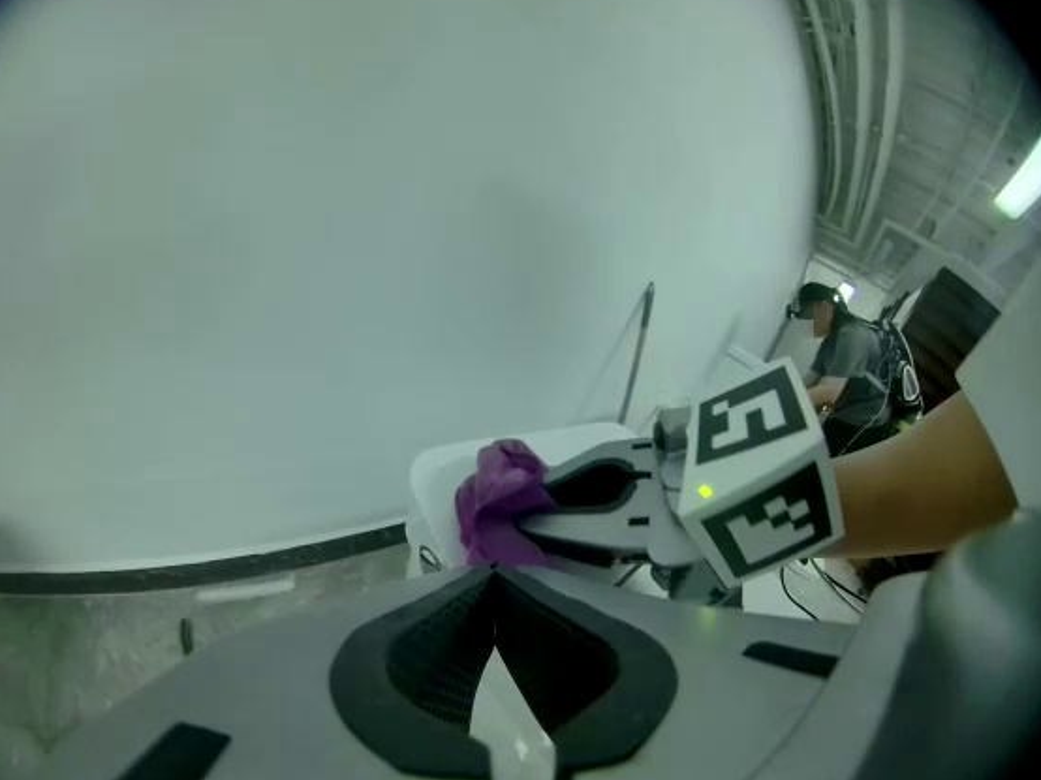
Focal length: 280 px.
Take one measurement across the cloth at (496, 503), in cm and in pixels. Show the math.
Real size ~ 7.5 cm
Opposite edges: (455, 503), (553, 503)
Size in pixels = 553 - 455 = 98 px
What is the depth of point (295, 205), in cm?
30.0
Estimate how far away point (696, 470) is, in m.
0.11
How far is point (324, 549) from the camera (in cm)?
62.8
